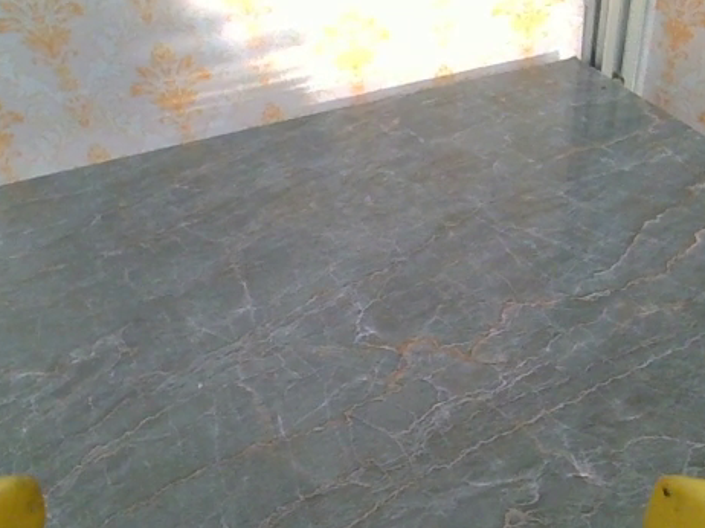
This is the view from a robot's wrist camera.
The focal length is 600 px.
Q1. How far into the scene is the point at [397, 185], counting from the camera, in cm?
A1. 35.6

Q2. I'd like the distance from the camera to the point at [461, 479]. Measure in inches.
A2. 7.7

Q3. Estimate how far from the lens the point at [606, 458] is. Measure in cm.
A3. 19.5

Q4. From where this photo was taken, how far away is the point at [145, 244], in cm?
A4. 34.1

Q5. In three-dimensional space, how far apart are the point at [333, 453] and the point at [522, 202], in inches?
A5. 7.1

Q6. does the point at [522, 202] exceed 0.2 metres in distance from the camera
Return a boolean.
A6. True

